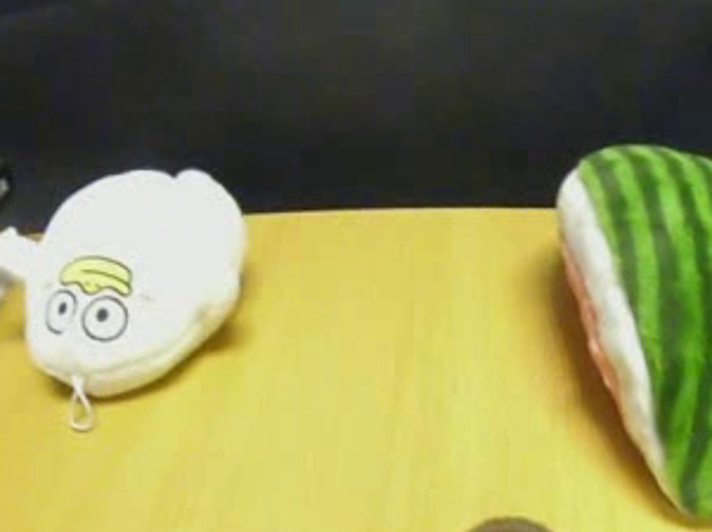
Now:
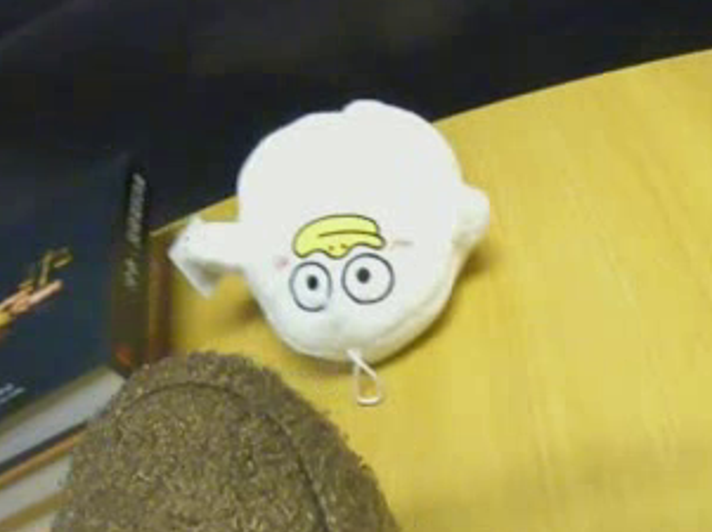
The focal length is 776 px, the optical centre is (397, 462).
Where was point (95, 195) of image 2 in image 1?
out of view
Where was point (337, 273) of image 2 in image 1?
[82, 306]
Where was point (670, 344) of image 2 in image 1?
[339, 450]
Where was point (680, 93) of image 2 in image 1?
[494, 234]
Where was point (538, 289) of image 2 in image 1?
[263, 375]
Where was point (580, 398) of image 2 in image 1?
[237, 476]
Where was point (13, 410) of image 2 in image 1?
out of view
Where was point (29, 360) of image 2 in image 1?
out of view
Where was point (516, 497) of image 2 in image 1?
out of view
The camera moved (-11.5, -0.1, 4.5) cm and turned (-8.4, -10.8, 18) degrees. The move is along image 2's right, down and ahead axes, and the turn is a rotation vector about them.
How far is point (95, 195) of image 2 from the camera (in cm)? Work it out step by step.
Same point in image 1: out of view, so can't triangulate
Depth by eye ~ 55.3 cm
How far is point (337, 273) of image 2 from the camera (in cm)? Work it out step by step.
Same point in image 1: (82, 306)
Lens distortion: too large to triangulate
Depth by eye ~ 43.1 cm
